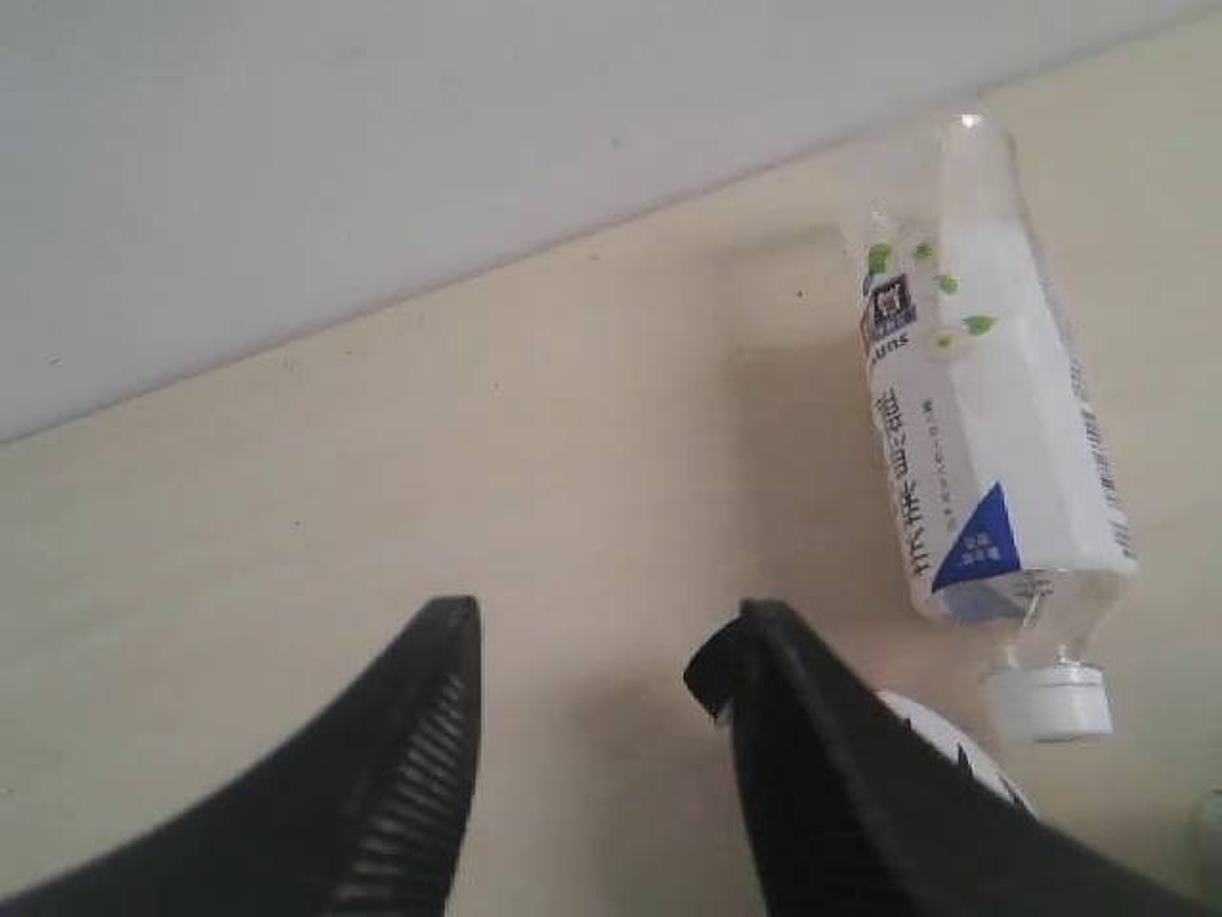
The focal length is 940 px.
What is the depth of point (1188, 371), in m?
0.336
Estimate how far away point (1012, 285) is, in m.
0.293
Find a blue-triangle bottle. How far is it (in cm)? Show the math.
Location: (993, 438)
Edges: (922, 151), (1062, 741)
Apparent span = √((1062 - 922)² + (741 - 151)²) = 606 px
Real span ≈ 19.0 cm
Depth = focal length × real span / apparent span = 940 × 19.0 / 606 = 29.5 cm
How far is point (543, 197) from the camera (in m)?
0.394
